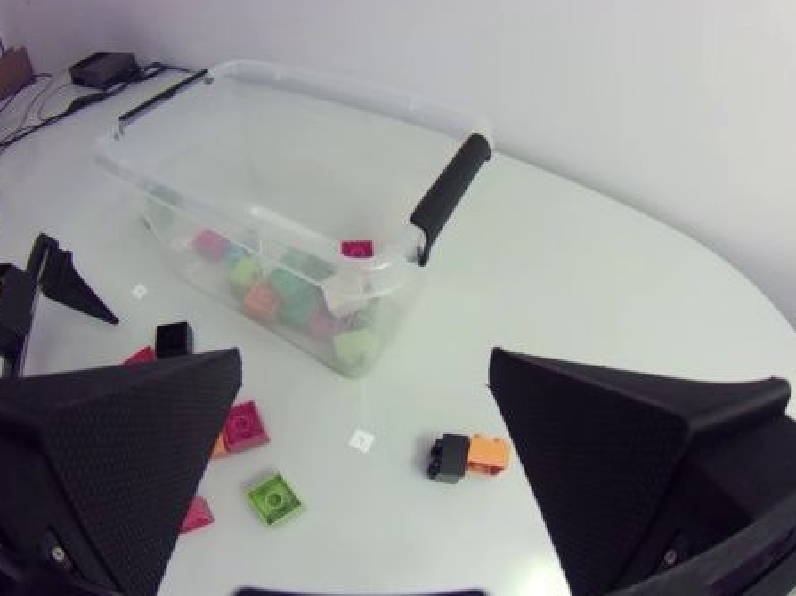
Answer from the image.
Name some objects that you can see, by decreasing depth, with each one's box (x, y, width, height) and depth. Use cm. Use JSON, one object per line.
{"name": "clear plastic bin", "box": [94, 60, 397, 317], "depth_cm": 43.3}
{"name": "red toy brick", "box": [340, 240, 34, 18], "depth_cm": 40.8}
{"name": "black toy brick", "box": [155, 322, 39, 36], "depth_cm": 33.0}
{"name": "orange toy brick", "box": [242, 278, 39, 46], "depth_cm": 31.0}
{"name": "red toy brick", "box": [223, 400, 46, 54], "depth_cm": 28.7}
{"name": "green toy brick", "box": [333, 327, 43, 47], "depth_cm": 28.3}
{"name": "green toy brick", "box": [278, 288, 44, 45], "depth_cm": 28.2}
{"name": "red toy brick", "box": [192, 230, 34, 32], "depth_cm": 28.0}
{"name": "green toy brick", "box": [228, 254, 36, 45], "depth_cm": 27.5}
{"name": "orange toy brick", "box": [467, 434, 44, 41], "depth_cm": 25.9}
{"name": "black toy brick", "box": [427, 434, 43, 50], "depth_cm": 25.5}
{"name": "green toy brick", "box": [267, 267, 50, 35], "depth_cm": 25.5}
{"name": "green toy brick", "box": [248, 473, 57, 54], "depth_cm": 24.9}
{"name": "red toy brick", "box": [180, 496, 35, 38], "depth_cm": 22.1}
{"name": "green toy brick", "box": [281, 249, 52, 32], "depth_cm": 19.6}

